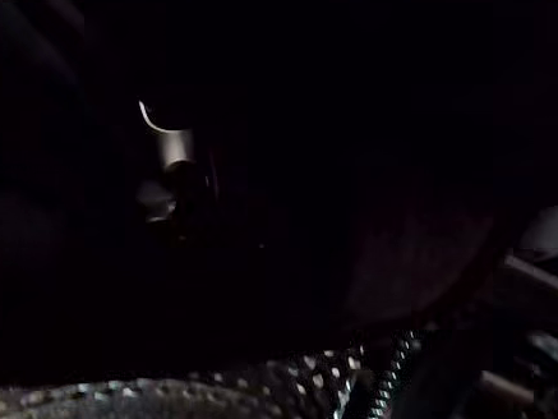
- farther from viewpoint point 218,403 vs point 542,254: point 218,403
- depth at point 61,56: 9 cm
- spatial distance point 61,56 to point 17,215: 3 cm
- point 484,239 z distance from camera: 8 cm
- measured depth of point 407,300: 10 cm
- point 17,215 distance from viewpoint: 9 cm
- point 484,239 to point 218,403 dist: 41 cm
